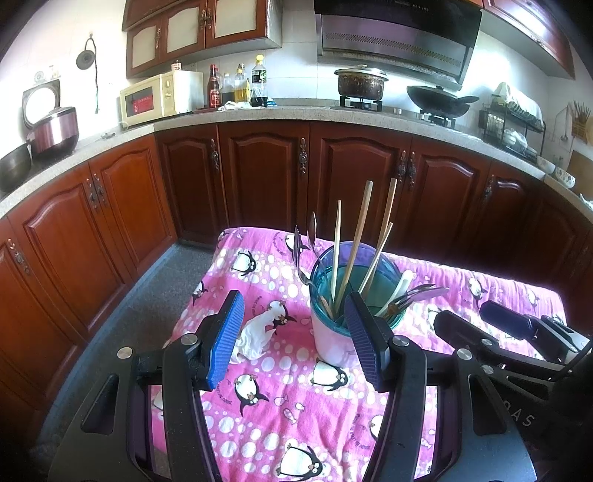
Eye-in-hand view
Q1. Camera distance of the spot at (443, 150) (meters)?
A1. Approx. 0.696 m.

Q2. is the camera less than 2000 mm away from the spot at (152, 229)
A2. Yes.

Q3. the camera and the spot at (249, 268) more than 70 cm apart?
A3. No.

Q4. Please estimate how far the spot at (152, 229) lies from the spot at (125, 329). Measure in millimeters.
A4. Approx. 540 mm.

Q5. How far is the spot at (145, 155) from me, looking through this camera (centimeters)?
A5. Approx. 88.8 cm.

